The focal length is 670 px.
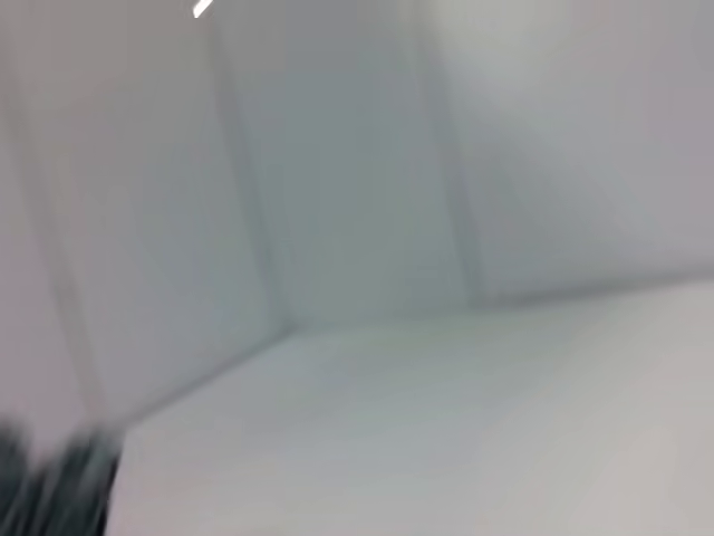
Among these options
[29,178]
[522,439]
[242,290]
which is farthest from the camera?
[242,290]

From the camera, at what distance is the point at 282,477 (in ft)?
2.022

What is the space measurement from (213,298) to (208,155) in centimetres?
22.0

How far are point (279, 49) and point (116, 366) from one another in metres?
0.519

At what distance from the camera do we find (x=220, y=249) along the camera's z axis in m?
1.051

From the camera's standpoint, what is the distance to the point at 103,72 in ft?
2.954

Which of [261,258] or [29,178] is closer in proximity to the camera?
[29,178]

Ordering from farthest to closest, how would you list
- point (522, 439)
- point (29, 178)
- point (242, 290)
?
point (242, 290), point (29, 178), point (522, 439)

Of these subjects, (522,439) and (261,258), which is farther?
(261,258)

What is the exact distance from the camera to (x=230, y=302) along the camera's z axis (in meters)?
1.063

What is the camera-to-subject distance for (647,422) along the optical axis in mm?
515

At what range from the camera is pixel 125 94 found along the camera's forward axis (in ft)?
3.041

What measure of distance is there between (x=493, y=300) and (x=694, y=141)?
0.327m

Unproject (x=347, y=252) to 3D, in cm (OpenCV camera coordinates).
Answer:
(-2.7, -2.6, 106.0)

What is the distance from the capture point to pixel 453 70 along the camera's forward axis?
90.6 cm

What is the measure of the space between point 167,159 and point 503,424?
636mm

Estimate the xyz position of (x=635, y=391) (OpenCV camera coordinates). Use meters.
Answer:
(0.229, 0.103, 0.577)

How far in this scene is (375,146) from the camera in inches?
39.01

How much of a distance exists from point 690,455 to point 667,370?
0.528 feet

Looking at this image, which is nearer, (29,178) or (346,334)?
(29,178)

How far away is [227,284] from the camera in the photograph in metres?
1.060

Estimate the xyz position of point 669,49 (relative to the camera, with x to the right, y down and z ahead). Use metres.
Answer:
(0.348, -0.251, 0.778)

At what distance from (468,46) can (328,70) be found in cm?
21.7
